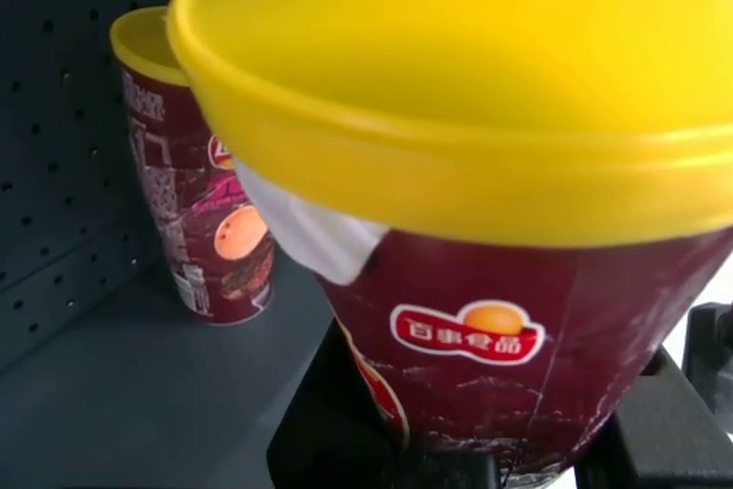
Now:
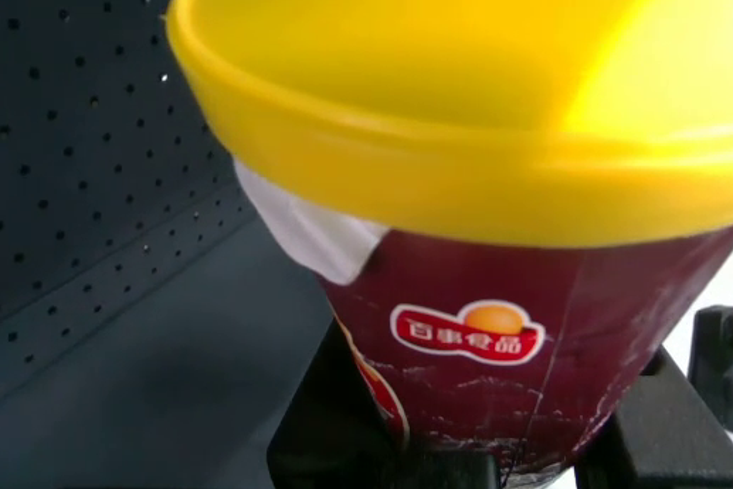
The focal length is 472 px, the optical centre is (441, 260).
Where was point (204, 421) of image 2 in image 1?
[188, 424]
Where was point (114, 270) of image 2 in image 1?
[88, 260]
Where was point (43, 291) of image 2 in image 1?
[7, 283]
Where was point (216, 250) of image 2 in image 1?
hidden
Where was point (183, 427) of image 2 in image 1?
[165, 431]
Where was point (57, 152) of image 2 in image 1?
[23, 129]
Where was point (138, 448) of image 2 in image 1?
[115, 455]
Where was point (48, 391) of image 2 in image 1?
[13, 393]
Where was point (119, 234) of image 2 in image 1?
[94, 222]
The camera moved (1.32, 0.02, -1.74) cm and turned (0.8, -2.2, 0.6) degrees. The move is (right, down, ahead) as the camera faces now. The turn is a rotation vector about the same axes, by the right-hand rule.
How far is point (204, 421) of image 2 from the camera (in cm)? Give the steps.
Same point in image 1: (188, 424)
Lens distortion: small
Corrected for the turn = (188, 424) rotated by (-0.8, 2.2, -0.6) degrees = (211, 431)
Shift in y = 431 - 421 = 10 px
Pixels from centre = 431 - 260 = 171 px
Depth = (focal length * move down - pixels from centre * move ahead) / shift = (472 * 0.02 - 171 * (-1.74)) / 10 = (9.44 - (-297.54)) / 10 = 306.98 / 10 = 30.7 cm
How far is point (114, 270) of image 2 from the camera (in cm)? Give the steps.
Same point in image 1: (88, 260)
Lens distortion: small
Corrected for the turn = (88, 260) rotated by (-0.8, 2.2, -0.6) degrees = (115, 270)
Shift in x = 115 - 114 = 1 px, too small to triangulate
Depth by eye ~ 33.4 cm
